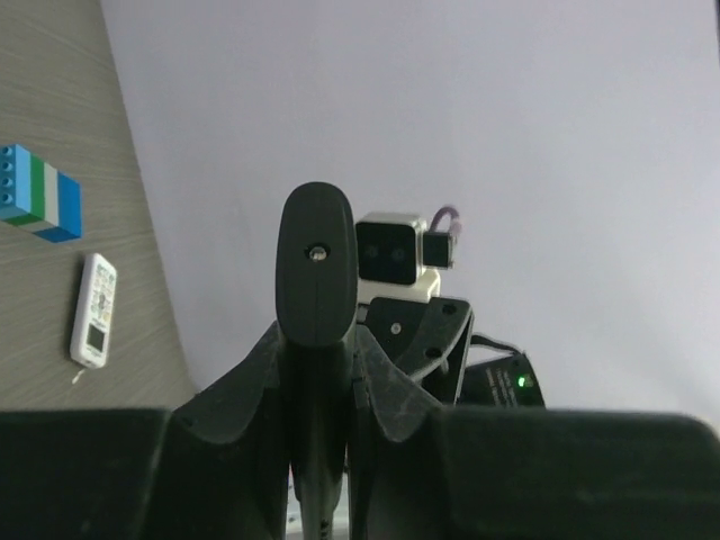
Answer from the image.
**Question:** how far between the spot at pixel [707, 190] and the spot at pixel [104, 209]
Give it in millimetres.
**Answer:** It comes to 909 millimetres.

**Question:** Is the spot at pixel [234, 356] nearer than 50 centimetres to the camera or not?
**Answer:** No.

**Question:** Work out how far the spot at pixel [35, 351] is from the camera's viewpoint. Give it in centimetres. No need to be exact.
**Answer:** That's 45 centimetres.

